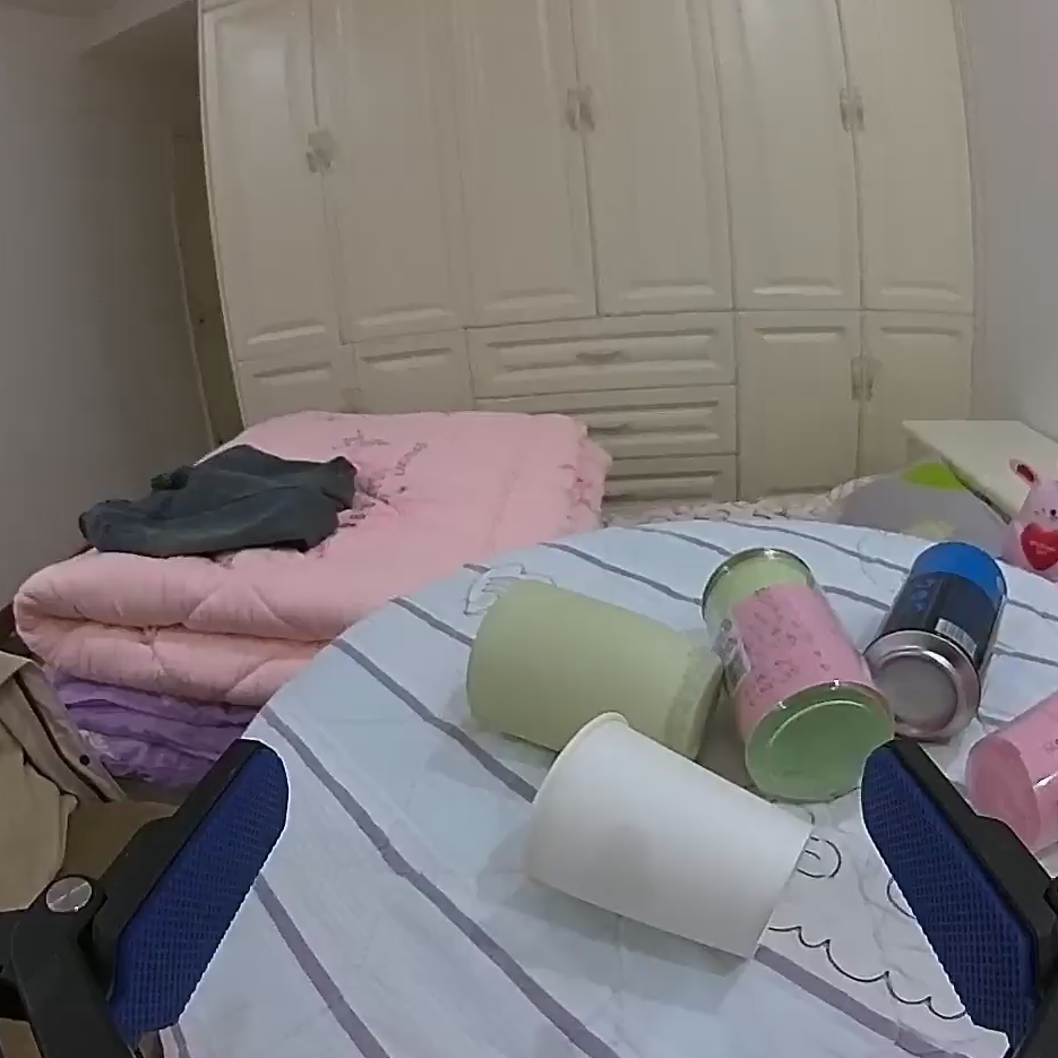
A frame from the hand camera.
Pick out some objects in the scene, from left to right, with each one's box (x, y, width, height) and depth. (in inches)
- pink quilt: [15, 412, 594, 293]; 45.0 in
- dark gray clothing: [80, 445, 275, 112]; 40.0 in
- light green cup: [467, 580, 255, 177]; 11.8 in
- white paper cup: [525, 714, 286, 243]; 8.2 in
- pink green can: [703, 549, 190, 253]; 10.1 in
- blue black can: [865, 542, 142, 197]; 11.0 in

